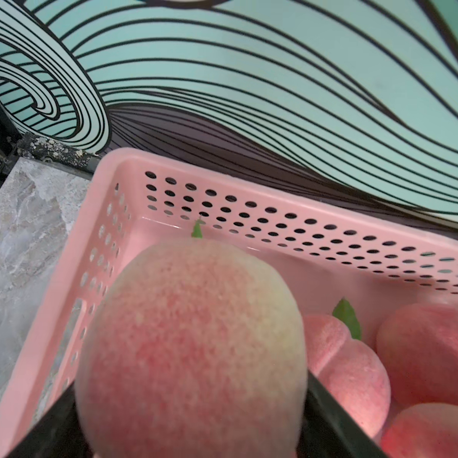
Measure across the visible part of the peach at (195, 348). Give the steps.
Real size ≈ 5.9 cm
Edge pixels: (82, 348), (304, 348)
Size in the image = 304 - 82 = 222 px
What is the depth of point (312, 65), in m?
0.144
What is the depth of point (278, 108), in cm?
17.4
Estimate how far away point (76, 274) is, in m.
0.145
